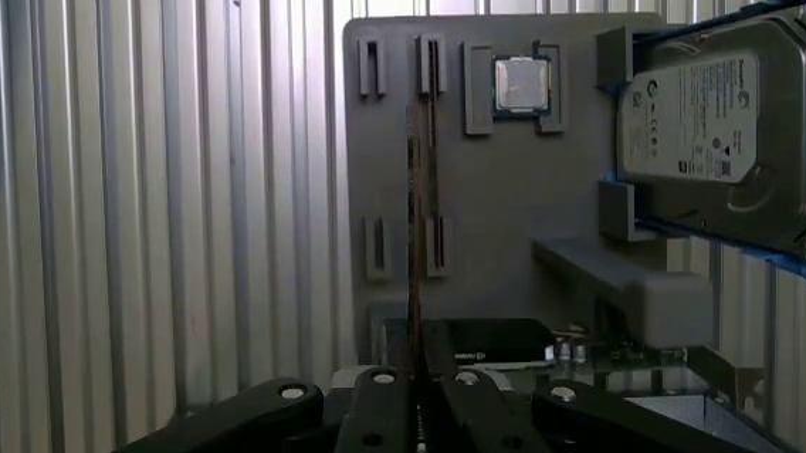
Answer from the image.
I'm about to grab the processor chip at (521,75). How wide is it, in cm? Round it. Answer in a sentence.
A grasp on the processor chip at (521,75) requires a jaw opening of about 3 cm.
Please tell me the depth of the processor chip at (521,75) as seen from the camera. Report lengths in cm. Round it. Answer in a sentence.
The processor chip at (521,75) has a depth from the camera of 34 cm.
